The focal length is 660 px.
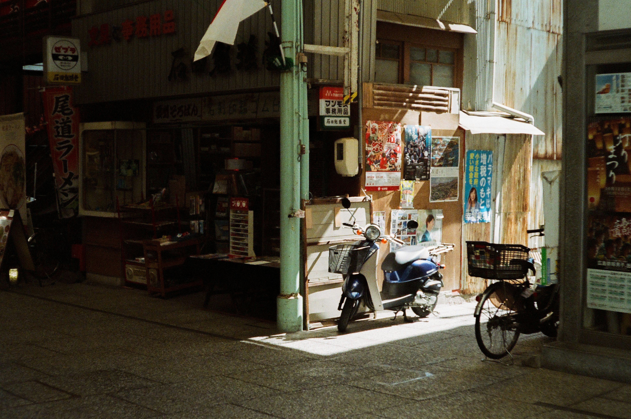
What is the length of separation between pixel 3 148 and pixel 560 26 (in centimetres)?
1303

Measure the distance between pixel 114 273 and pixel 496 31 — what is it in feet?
30.3

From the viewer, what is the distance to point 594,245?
24.6 feet

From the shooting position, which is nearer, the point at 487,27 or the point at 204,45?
the point at 204,45

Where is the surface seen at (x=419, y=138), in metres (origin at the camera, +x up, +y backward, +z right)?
(1.22, -11.35, 1.80)

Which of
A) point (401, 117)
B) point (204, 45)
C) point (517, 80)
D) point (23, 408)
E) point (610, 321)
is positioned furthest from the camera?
point (517, 80)

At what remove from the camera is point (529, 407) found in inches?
249

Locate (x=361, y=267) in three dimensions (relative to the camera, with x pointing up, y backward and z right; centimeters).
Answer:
(-85, -962, 67)

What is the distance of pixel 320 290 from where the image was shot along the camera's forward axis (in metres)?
10.1

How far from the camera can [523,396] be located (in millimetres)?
6680

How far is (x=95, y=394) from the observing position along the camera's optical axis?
675 cm

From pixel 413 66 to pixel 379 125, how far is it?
1898 mm

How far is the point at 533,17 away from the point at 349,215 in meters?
6.56

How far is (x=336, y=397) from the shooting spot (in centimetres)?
666

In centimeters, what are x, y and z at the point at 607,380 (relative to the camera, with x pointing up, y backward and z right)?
(-186, -718, 320)

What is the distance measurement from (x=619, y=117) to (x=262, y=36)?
5.87 m

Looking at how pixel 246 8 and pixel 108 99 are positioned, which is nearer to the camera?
pixel 246 8

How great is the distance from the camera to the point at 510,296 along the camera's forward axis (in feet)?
26.9

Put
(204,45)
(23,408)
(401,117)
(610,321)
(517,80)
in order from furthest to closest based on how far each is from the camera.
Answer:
1. (517,80)
2. (401,117)
3. (204,45)
4. (610,321)
5. (23,408)

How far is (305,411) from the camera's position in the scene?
6254 millimetres

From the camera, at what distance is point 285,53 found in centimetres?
945

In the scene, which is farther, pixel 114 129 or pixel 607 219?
pixel 114 129

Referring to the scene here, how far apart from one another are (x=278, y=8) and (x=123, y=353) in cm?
581
